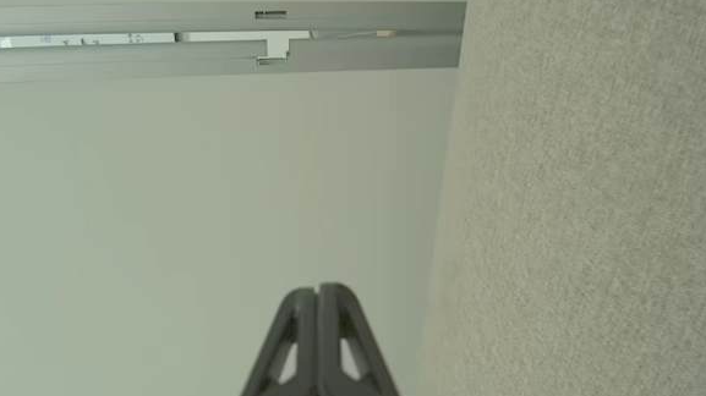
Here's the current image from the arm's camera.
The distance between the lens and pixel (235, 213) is 0.791 m.
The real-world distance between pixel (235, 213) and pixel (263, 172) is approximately 0.070 m.
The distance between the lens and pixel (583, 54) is 0.243 m.
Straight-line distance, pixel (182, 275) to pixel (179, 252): 0.038 m.
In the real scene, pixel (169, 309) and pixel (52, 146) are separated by 0.282 m, point to point.
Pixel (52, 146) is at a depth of 0.717 m.
